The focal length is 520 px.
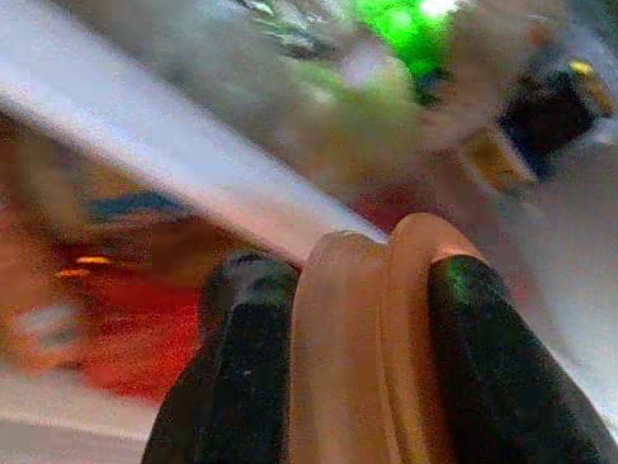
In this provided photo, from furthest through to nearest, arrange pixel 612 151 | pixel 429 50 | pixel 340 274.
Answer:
pixel 612 151 → pixel 429 50 → pixel 340 274

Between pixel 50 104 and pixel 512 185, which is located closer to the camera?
pixel 50 104

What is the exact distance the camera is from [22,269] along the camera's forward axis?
0.263 m

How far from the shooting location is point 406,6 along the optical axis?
1.202 ft

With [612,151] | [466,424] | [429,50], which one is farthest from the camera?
[612,151]

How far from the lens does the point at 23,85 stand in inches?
4.03

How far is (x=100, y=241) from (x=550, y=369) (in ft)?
0.920

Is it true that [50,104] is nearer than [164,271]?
Yes

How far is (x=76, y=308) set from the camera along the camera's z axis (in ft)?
0.938

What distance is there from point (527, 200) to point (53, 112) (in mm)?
467

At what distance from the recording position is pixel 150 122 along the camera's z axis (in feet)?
0.402

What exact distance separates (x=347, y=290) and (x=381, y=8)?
1.086 ft

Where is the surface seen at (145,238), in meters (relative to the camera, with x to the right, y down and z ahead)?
(-0.098, 0.004, 0.311)

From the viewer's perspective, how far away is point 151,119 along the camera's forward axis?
123 millimetres

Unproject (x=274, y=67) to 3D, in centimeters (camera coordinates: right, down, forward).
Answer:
(-1.7, -8.4, 26.5)

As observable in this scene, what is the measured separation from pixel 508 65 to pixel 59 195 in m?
0.321

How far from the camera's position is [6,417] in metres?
0.265

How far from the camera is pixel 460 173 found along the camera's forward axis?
1.483 feet

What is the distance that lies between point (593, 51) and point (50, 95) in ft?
1.573

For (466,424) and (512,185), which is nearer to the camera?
(466,424)

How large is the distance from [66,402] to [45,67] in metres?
0.232

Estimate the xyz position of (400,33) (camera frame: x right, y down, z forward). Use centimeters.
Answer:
(6.5, -14.1, 36.6)

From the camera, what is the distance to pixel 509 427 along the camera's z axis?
5.7 centimetres
